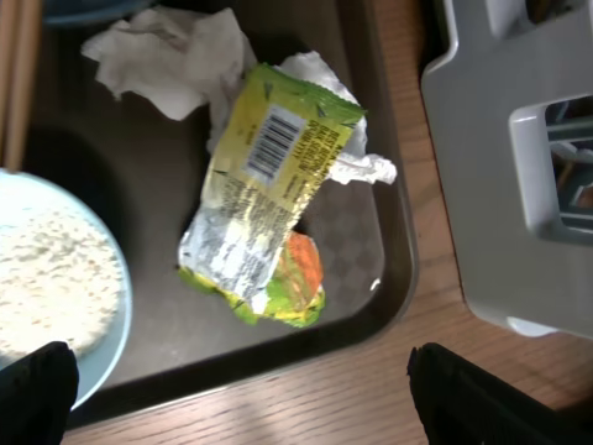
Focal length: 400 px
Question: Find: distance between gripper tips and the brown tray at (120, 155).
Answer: I estimate 15.7 cm.

